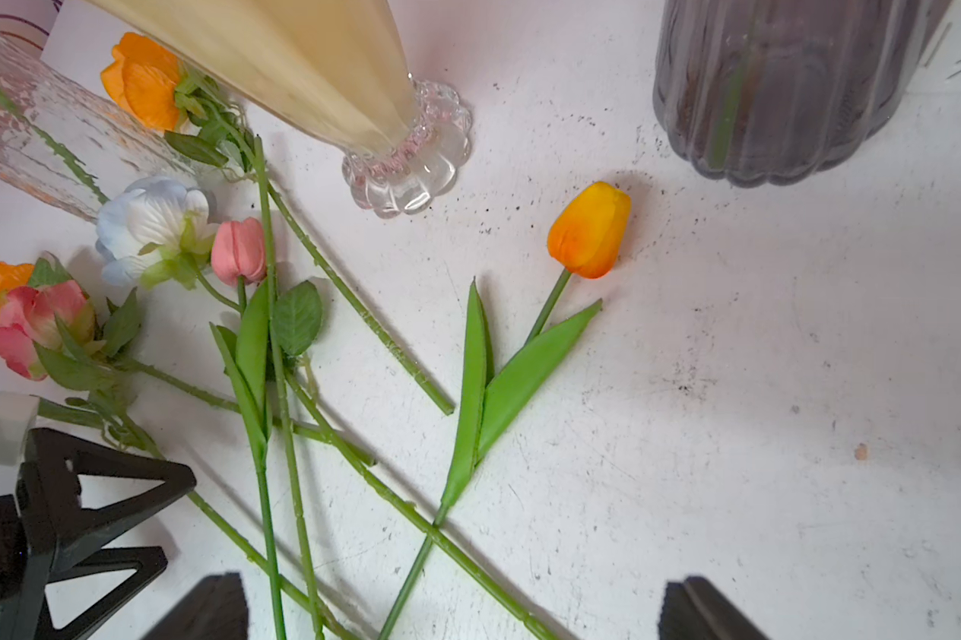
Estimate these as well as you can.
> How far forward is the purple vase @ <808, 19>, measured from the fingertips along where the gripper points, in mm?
135
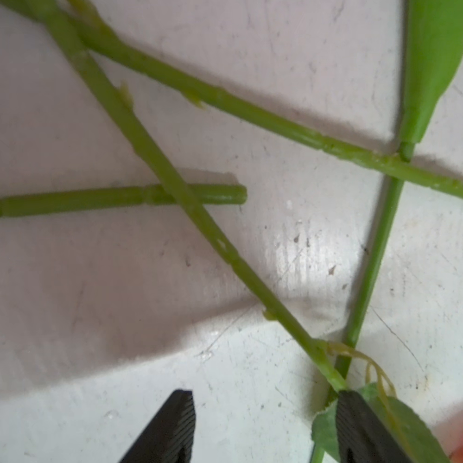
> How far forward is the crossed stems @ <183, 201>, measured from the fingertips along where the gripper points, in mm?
20
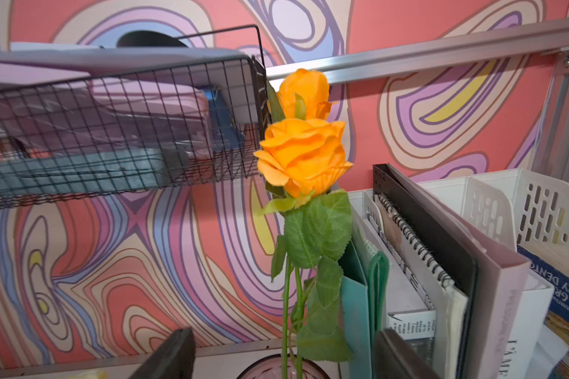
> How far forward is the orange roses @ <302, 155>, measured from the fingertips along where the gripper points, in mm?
105
